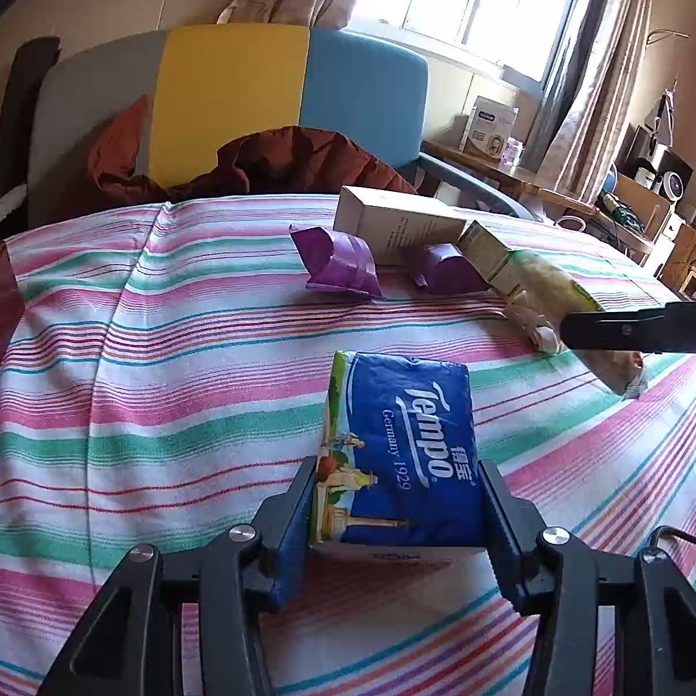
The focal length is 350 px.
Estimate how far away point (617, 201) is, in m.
1.468
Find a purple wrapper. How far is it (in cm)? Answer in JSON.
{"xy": [337, 259], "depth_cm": 19.2}
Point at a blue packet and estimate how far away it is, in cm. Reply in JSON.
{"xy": [398, 480], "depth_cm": 9.9}
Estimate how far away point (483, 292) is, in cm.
28.0
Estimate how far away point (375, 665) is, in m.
0.078
